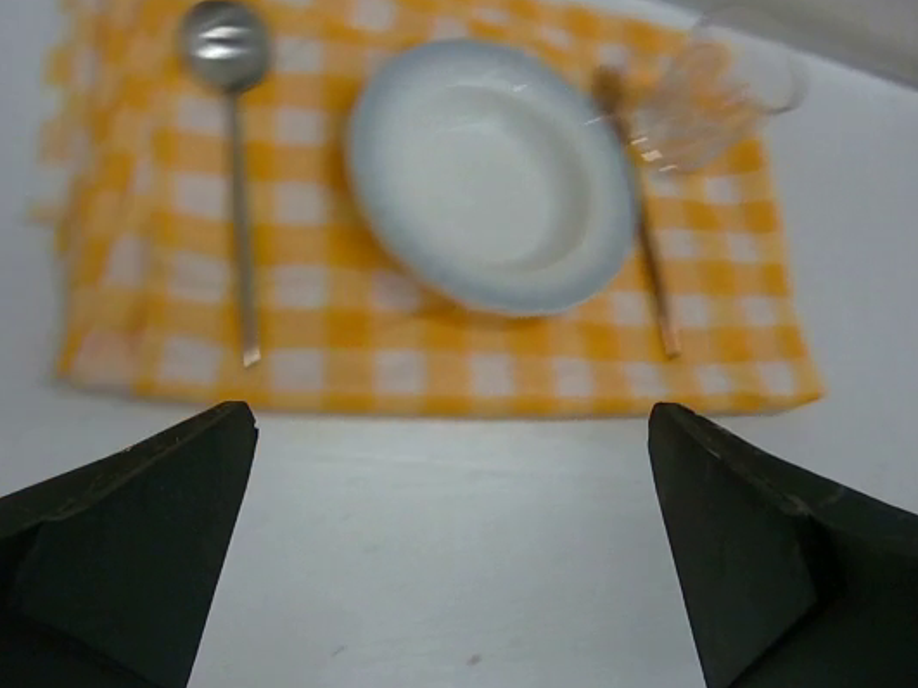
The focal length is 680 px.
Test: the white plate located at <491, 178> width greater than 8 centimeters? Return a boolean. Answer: true
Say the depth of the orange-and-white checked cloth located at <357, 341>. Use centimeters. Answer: around 35 centimeters
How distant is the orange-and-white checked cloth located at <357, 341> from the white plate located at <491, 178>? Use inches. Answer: around 5 inches
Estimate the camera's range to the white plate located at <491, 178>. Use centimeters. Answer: around 42 centimeters
